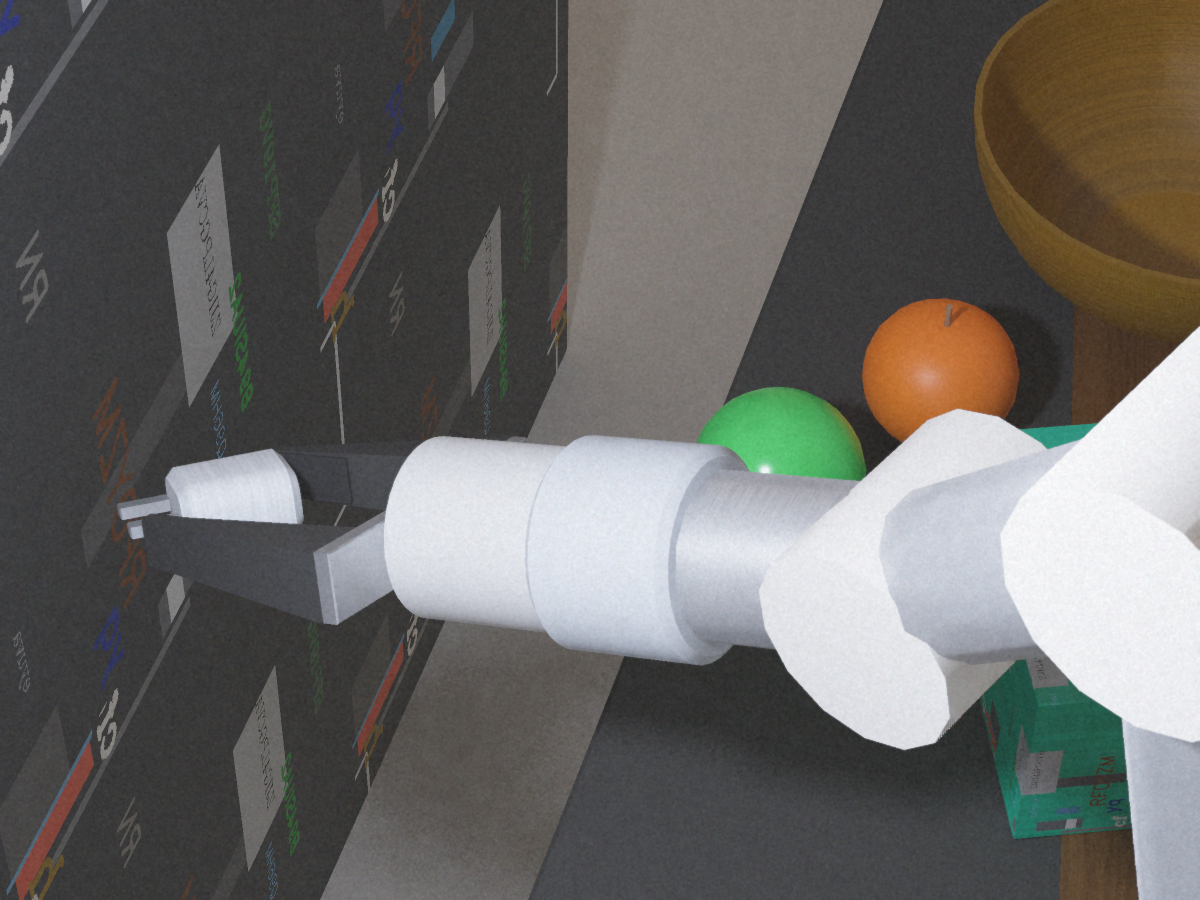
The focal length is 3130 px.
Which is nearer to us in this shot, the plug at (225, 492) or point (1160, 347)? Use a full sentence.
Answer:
Between point (1160, 347) and the plug at (225, 492), the nearer to the camera turns out to be the plug at (225, 492).
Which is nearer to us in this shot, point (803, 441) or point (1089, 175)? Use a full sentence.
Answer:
Between point (1089, 175) and point (803, 441), the nearer to the camera turns out to be point (803, 441).
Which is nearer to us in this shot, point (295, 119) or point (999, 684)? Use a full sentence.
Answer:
Between point (999, 684) and point (295, 119), the nearer to the camera turns out to be point (999, 684).
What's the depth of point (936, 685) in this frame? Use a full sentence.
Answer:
From where the picture was taken, point (936, 685) is about 863 millimeters away.
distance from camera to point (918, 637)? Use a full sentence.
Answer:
The distance between the lens and point (918, 637) is 854 millimeters.
